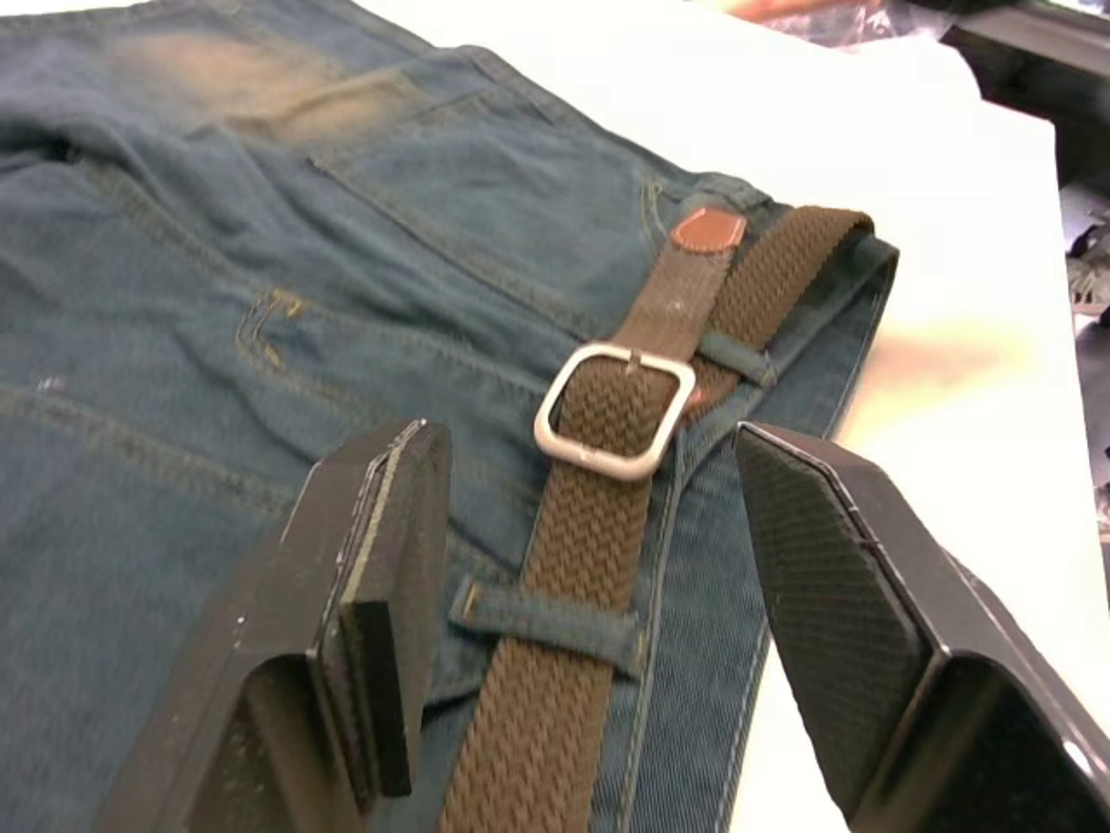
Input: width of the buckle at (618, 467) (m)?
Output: Just about 0.042 meters.
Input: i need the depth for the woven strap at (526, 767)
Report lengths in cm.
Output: Close to 15.3 centimeters.
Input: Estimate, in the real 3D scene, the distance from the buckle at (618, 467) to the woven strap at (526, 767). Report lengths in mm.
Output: They're about 85 millimeters apart.
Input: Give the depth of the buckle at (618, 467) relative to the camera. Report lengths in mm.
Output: 202 millimeters or so.
